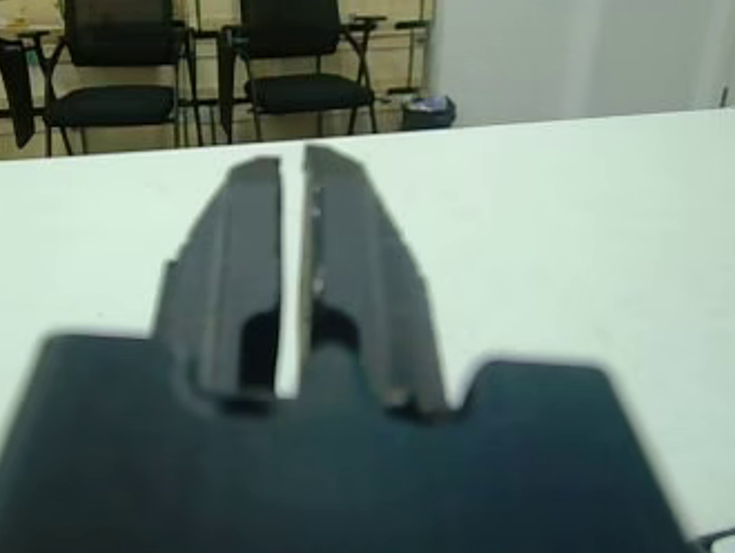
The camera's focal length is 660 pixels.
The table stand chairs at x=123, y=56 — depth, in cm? Around 262.6 centimetres
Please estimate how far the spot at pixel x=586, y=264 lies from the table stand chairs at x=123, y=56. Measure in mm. Around 2641 millimetres
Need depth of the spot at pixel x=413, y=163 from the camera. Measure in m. Around 0.605 metres
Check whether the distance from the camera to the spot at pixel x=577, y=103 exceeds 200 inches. No
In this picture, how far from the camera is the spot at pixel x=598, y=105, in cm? Around 314.5 centimetres
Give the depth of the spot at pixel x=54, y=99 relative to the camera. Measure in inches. Around 98.9 inches
